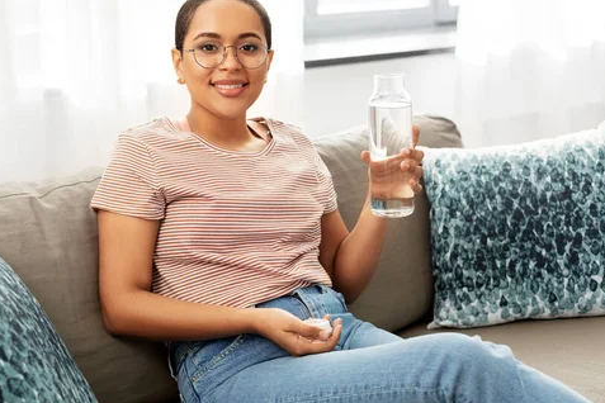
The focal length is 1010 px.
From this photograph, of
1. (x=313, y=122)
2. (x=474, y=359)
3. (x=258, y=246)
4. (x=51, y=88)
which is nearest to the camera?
(x=474, y=359)

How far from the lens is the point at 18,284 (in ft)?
5.04

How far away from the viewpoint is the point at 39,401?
53.3 inches

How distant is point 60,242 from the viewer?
1.76 meters

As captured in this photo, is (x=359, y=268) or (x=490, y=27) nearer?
(x=359, y=268)

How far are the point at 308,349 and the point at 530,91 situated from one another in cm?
190

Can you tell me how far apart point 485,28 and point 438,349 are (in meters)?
1.79

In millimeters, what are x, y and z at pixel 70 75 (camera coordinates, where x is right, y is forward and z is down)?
(-504, 2179, -274)

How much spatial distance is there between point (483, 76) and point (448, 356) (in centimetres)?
178

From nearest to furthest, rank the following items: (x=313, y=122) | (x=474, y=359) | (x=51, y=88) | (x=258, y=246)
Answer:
(x=474, y=359), (x=258, y=246), (x=51, y=88), (x=313, y=122)

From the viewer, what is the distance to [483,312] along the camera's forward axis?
2.17m

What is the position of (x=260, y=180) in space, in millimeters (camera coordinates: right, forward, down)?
(-77, 1849, -38)

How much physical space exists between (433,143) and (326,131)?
63 centimetres

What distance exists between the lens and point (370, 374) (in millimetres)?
1538

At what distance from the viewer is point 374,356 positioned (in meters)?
1.57

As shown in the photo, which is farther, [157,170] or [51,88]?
[51,88]

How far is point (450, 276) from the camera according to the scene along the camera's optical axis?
219 centimetres

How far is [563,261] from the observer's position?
220cm

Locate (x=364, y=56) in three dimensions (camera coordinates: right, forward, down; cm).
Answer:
(18, 299, -43)

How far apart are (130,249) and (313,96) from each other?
4.31ft

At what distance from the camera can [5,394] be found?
1312mm

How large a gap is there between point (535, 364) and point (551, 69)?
5.22 feet

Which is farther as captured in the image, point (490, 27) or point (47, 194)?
point (490, 27)
